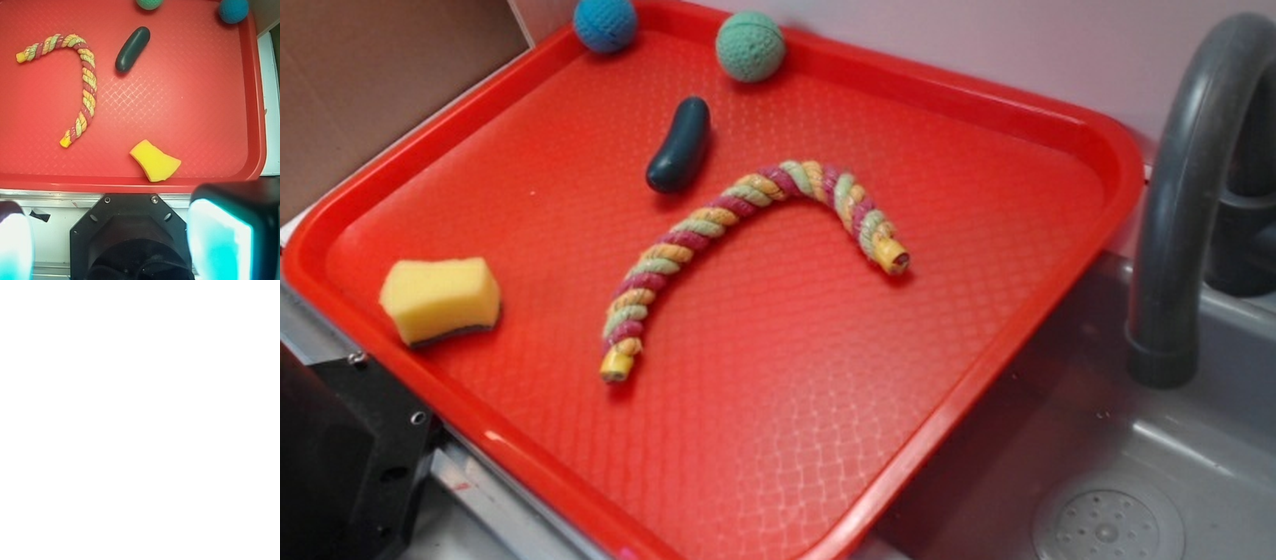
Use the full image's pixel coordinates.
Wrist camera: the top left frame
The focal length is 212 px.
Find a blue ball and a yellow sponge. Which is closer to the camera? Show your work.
Blue ball: at (233, 8), depth ≈ 28.1 cm
Yellow sponge: at (154, 160), depth ≈ 25.5 cm
Compare the depths: 25.5 < 28.1
Closer to the camera: yellow sponge
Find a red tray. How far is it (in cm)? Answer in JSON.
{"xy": [199, 139], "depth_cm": 28.7}
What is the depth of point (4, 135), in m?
0.282
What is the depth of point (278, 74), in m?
0.308
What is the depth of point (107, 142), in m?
0.284
